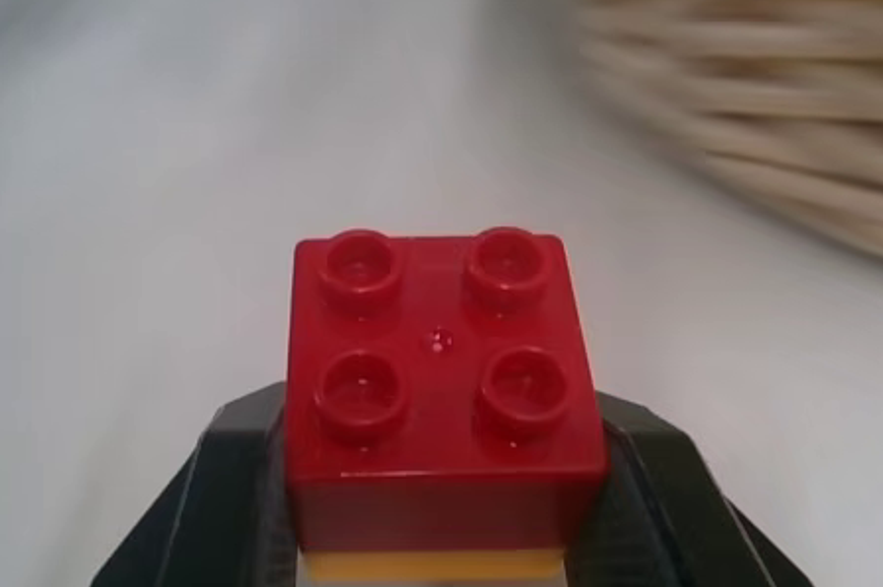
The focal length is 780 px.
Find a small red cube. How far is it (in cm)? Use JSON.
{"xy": [444, 416], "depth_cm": 7.8}
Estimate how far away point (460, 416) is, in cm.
7.8
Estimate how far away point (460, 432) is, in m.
0.077
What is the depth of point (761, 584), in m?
0.062
